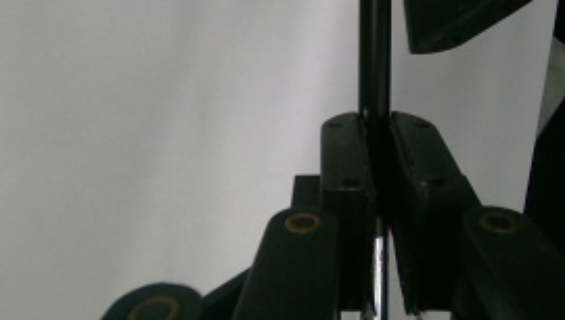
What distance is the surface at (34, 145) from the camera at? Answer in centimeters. 20.1
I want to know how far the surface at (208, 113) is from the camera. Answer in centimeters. 20.3
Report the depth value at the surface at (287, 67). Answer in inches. 8.1
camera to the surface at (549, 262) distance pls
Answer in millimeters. 58
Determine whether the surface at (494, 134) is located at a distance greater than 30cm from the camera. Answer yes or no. No
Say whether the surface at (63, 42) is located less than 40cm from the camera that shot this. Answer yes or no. Yes
